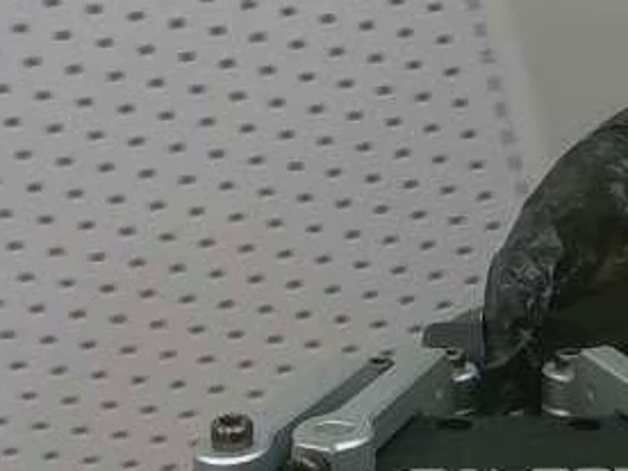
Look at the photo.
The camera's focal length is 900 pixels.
### Quick one: depth of point [265, 3]?
[1] 25.4 inches [2] 10.8 inches [3] 16.5 inches [4] 7.0 inches
3

### Depth reading at point [374, 53]?
[1] 62.6 inches [2] 40.3 inches [3] 16.7 inches [4] 25.9 inches
3

### Estimate the distance from the camera to point [513, 69].
[1] 33.3 inches [2] 119.5 inches [3] 63.0 inches [4] 17.6 inches
4

### What's the camera's distance to point [415, 189]?
[1] 9.0 inches [2] 17.3 inches
2

### What depth does the camera see point [44, 342] at?
[1] 18.1 inches [2] 29.6 inches [3] 48.4 inches
1

### Could you work out the distance between point [513, 69] and point [44, 342]?
[1] 10.4 inches [2] 15.8 inches
1

